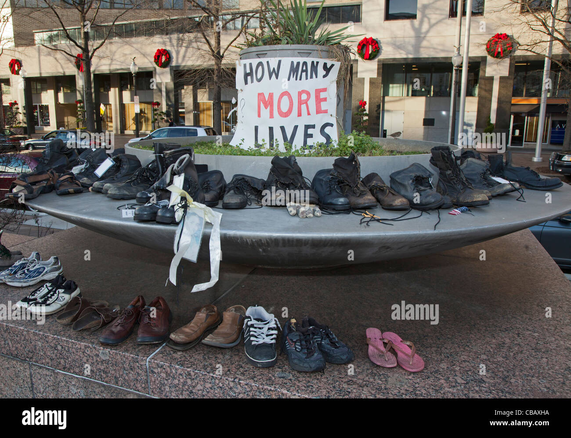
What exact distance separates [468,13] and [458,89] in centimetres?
824

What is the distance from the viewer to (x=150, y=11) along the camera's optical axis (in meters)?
29.9

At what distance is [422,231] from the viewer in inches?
98.4

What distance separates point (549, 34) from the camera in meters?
14.9

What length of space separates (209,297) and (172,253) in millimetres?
495

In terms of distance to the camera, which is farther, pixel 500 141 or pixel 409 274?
pixel 500 141

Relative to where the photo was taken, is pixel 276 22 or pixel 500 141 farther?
pixel 500 141

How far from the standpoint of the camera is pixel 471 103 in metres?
24.8

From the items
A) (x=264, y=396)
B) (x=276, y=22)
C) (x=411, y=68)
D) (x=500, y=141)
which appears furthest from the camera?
(x=411, y=68)

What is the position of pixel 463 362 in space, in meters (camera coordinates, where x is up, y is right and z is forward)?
(-0.85, 1.06, 2.40)

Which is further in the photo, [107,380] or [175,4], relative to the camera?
[175,4]

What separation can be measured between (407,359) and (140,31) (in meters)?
32.4

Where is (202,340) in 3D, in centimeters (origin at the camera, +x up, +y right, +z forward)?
(-76, -52, 255)

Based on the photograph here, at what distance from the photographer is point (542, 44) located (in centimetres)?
2130

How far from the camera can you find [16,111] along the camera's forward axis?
33.2 m

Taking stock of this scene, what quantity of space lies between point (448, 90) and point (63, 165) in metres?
26.8

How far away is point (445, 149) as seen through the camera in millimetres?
3414

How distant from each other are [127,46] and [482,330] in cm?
3243

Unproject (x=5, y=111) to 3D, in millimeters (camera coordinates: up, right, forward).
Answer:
(8463, -22157, 32094)

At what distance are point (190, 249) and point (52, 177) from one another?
2.10 metres

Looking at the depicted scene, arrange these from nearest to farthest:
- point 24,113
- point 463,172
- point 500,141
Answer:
point 463,172 < point 500,141 < point 24,113

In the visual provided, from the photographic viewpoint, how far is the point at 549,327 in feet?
9.30

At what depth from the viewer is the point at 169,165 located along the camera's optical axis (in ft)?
10.2
